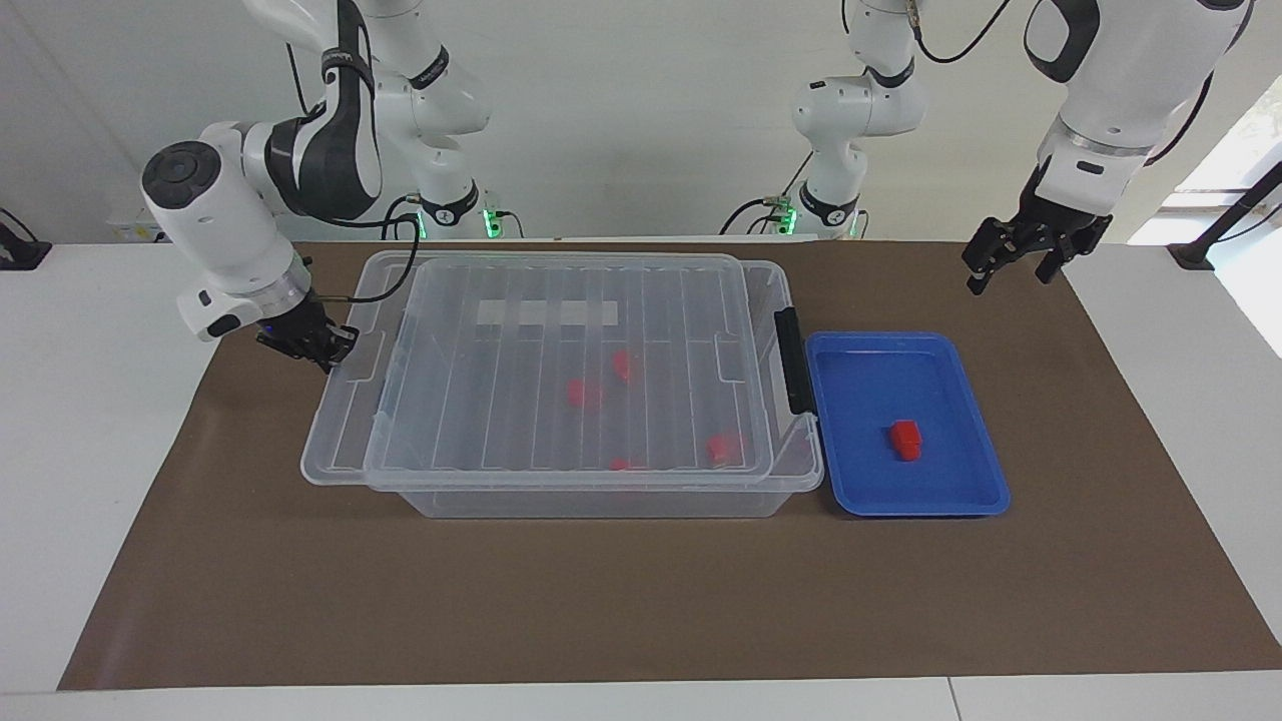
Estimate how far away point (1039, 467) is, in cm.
97.5
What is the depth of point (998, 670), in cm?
80.0
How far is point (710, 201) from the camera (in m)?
1.957
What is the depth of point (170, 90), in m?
1.592
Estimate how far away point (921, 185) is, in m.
1.938
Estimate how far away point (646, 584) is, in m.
0.859
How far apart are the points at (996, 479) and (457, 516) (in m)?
0.812
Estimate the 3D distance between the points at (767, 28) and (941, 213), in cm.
91.3
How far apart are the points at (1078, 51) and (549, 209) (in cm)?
157.7
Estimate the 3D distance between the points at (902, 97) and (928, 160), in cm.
87.6
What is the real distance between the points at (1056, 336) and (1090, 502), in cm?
33.1
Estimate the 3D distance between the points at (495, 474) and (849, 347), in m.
0.657
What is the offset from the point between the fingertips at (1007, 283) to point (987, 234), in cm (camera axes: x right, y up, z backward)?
-6.8, 4.4, 7.8
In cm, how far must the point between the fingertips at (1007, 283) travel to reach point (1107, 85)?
26.3
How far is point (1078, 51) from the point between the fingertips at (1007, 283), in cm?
27.3
